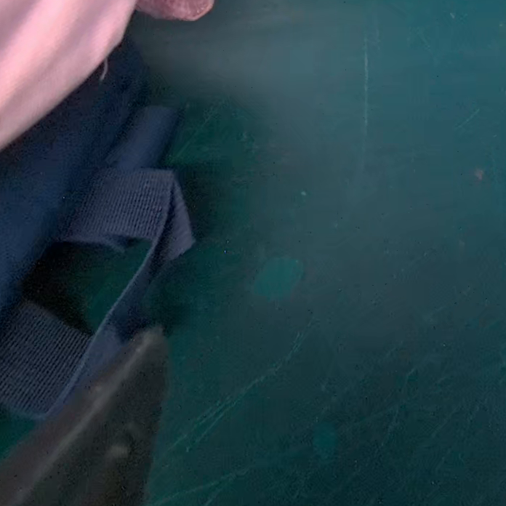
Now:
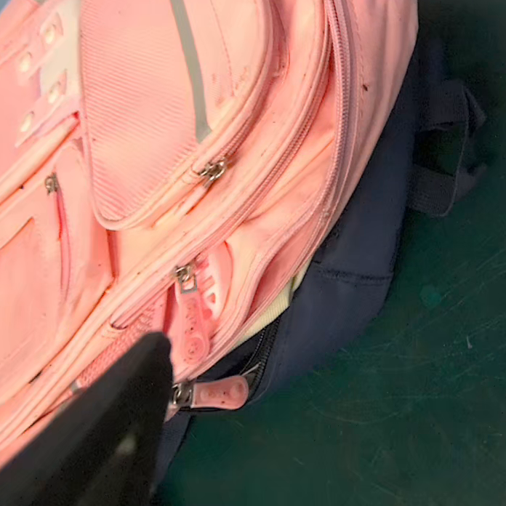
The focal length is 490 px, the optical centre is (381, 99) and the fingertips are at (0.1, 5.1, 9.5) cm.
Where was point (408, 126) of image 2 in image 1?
[38, 217]
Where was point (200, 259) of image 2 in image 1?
out of view
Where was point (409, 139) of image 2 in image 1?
[30, 242]
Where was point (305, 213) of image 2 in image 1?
out of view
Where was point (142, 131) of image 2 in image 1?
out of view
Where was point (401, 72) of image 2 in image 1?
[46, 91]
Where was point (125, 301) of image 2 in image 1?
out of view
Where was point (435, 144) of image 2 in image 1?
[87, 270]
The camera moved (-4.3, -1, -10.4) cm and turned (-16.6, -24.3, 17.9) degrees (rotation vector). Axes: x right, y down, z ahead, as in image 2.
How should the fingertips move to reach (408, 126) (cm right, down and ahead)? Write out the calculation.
Same point in image 1: (38, 217)
Lens distortion: small
With the camera's turn undone = (38, 217) rotated by (16.6, 24.3, -17.9) degrees = (315, 118)
Disparity in x = 315 − 408 = -93 px
Pixels from centre = 315 − 381 = -66 px
Depth = (focal length × move right − pixels from centre × move ahead) ÷ disparity = (490 × (-4.3) − (-66) × (-10.4)) ÷ (-93) = (-2107 − 686.4) ÷ (-93) = -2793.4 ÷ (-93) = 30.0 cm
Right of the camera = (x − centre x) × depth ÷ focal length = (408 − 381) × 30.0 ÷ 490 = 1.7 cm
Down from the camera = (y − centre y) × depth ÷ focal length = (126 − 99) × 30.0 ÷ 490 = 1.7 cm
From the fingertips = (right, down, depth) − fingertips = (1.7, 1.7, 30.0) − (0.1, 5.1, 9.5) = (1.6, -3.4, 20.5) cm
Between the fingers? no
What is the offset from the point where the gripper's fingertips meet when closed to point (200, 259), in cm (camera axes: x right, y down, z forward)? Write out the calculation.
Same point in image 1: out of view, so can't triangulate
Depth ≈ 24.4 cm
Right of the camera ≈ -9.0 cm
Down from the camera ≈ 7.5 cm
From the fingertips = (right, down, depth) − fingertips = (-9.0, 7.5, 24.4) − (0.1, 5.1, 9.5) = (-9.1, 2.4, 14.9) cm
Between the fingers? no
